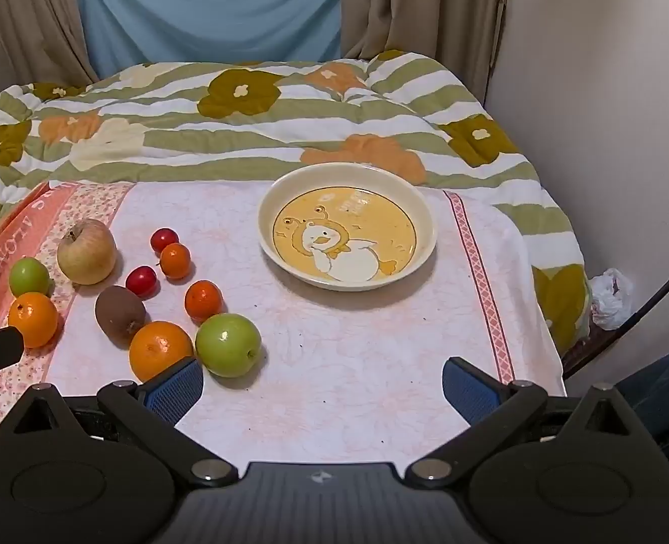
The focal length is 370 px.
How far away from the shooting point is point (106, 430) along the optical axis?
2.96 inches

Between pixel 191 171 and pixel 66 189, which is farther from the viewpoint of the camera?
pixel 191 171

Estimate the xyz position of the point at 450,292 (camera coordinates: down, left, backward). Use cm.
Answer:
(2.1, -12.3, -38.3)

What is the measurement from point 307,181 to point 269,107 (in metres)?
0.583

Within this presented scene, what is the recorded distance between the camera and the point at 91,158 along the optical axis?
828 millimetres

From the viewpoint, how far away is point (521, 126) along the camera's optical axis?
1.170 m

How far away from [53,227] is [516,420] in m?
0.568

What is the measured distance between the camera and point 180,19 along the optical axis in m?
1.219

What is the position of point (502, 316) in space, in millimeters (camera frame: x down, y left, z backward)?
(46, -177, -365)

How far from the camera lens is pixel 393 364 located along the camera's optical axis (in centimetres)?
32.6

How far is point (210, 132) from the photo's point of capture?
879 millimetres

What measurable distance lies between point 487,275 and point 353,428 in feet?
0.753

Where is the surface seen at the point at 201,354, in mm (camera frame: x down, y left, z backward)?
(67, 108, -288)

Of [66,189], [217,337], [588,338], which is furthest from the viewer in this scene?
[588,338]

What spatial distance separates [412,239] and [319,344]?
0.546 ft

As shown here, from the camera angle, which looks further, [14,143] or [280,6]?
[280,6]

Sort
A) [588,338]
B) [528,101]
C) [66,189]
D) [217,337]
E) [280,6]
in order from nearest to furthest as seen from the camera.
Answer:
[217,337], [66,189], [588,338], [528,101], [280,6]

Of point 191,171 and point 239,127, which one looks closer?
point 191,171

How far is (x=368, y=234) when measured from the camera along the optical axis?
0.424 m

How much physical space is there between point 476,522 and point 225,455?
26.9 cm

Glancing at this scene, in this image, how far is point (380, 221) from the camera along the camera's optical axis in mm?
438

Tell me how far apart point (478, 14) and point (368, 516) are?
160.8cm

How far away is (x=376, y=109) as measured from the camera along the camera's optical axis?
0.928 meters
